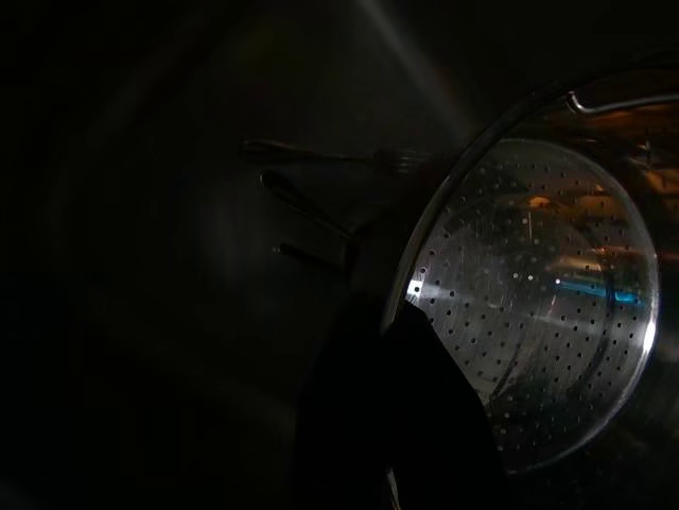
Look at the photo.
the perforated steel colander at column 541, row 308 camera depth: 7.0 in
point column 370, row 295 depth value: 3.6 in
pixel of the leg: no leg in this image
